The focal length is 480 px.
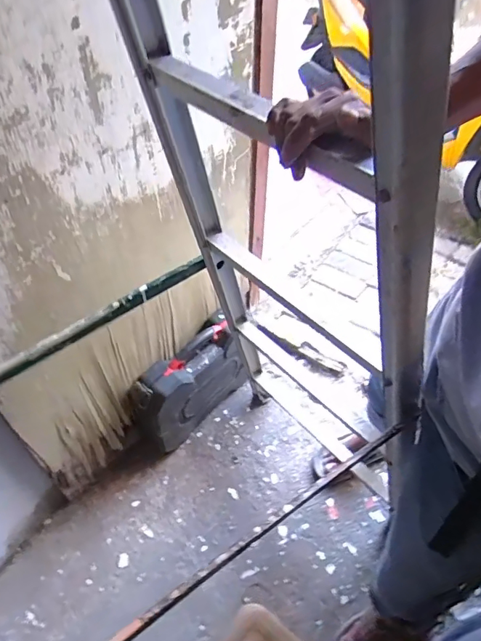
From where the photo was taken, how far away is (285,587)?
116.0cm

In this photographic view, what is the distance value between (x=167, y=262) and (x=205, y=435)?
59.5cm

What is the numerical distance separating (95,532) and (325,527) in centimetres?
60.4

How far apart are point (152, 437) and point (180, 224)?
2.073 ft

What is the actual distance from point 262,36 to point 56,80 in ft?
1.561

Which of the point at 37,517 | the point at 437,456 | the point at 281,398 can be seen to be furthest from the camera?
the point at 281,398

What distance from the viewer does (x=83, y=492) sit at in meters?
1.314

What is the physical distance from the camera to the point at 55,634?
1.111 meters

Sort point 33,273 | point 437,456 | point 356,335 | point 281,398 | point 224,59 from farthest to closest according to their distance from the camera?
1. point 356,335
2. point 281,398
3. point 224,59
4. point 33,273
5. point 437,456

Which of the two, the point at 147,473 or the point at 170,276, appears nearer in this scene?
the point at 170,276

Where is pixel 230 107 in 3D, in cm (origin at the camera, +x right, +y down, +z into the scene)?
(-0.9, -20.1, 44.8)

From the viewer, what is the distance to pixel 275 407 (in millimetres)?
1464

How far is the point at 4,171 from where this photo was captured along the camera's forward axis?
656 mm

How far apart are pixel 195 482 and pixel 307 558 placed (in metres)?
0.352

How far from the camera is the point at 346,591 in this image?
1149 mm

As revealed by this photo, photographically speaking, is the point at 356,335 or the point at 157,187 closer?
the point at 157,187

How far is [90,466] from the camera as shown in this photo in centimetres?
122.3

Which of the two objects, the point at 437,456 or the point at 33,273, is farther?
the point at 33,273

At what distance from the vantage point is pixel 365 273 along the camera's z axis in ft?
6.470

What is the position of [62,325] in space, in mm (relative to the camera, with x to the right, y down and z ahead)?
(-333, 10, 888)

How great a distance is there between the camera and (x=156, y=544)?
47.80 inches

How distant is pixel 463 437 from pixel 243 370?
925 mm

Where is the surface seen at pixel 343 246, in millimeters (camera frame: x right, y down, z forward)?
(456, -330, 2106)
